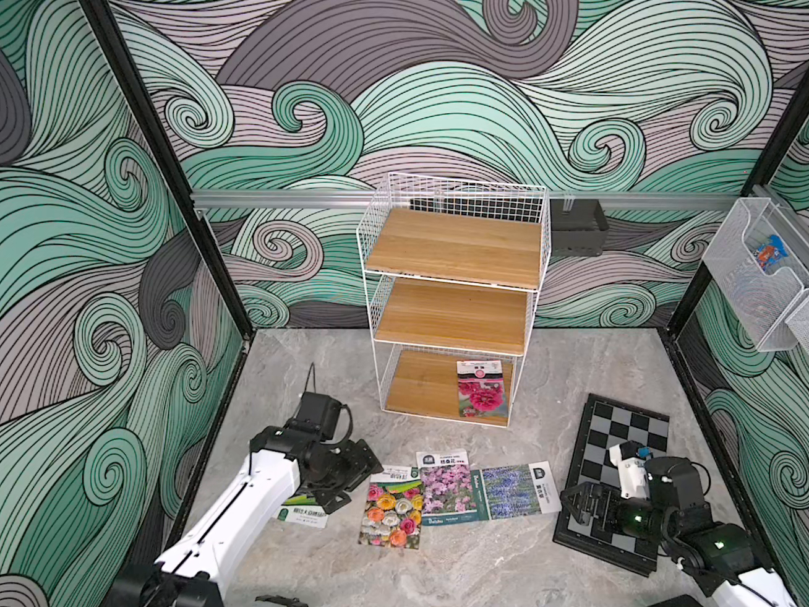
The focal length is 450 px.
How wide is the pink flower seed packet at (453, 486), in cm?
13.5
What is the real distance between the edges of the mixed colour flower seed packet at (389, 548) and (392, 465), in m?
0.167
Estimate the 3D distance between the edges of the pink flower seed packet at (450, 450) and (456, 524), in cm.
15.9
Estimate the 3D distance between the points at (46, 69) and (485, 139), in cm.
70.1
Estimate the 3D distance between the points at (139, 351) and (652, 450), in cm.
104.1
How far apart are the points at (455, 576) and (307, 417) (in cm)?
41.7
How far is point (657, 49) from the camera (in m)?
0.785
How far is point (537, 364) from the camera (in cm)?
116.4
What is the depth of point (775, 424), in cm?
91.4
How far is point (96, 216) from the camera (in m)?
0.740
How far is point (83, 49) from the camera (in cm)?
71.8
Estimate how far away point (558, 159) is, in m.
0.924
